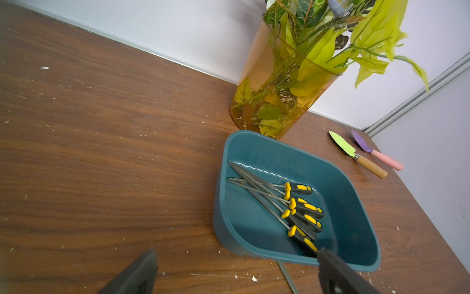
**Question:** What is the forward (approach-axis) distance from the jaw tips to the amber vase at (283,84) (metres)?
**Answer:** 0.245 m

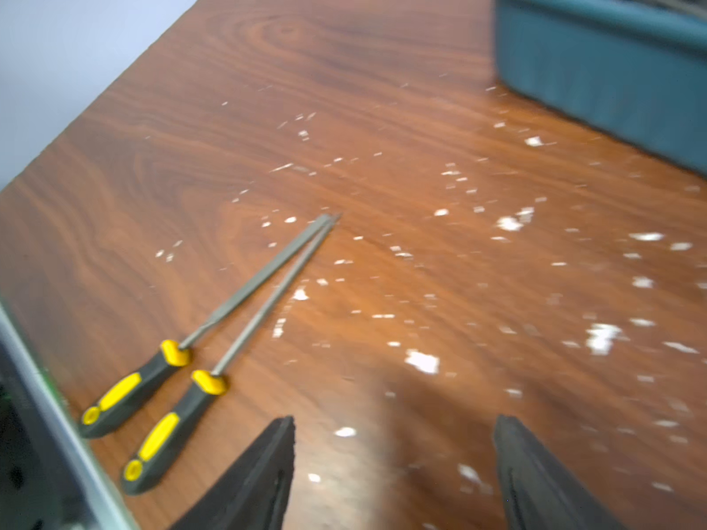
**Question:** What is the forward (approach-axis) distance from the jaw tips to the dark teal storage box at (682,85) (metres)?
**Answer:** 0.088 m

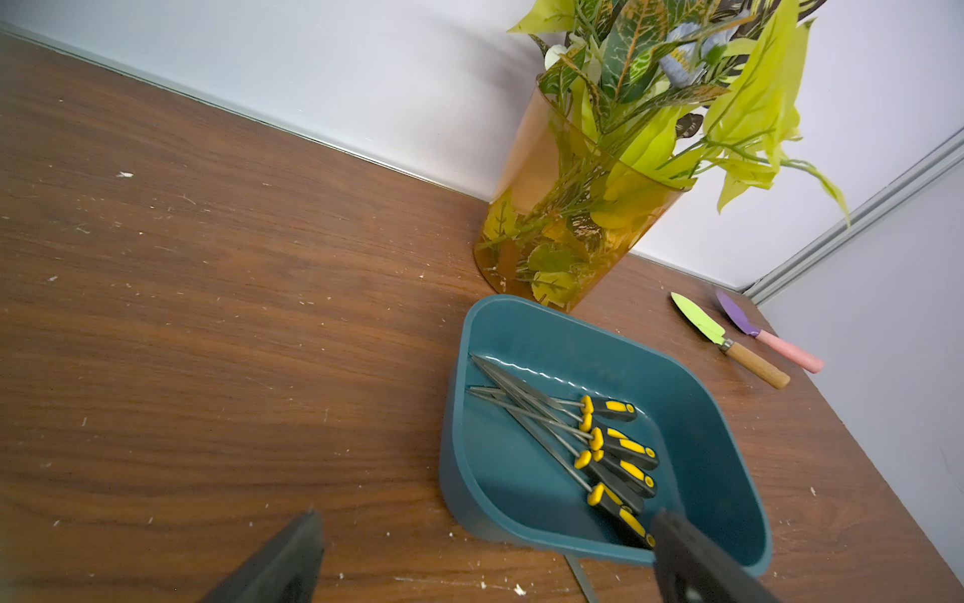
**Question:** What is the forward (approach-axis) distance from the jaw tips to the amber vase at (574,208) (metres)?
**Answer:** 0.256 m

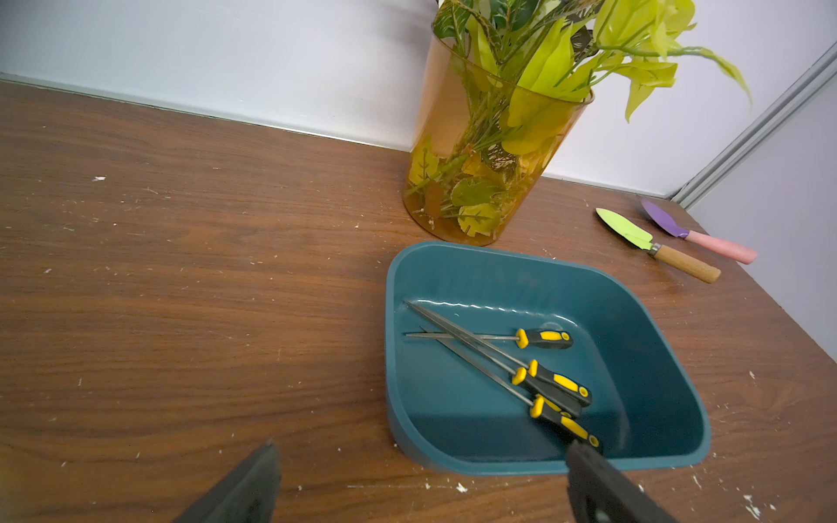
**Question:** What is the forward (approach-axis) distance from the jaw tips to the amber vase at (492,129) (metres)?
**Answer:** 0.244 m

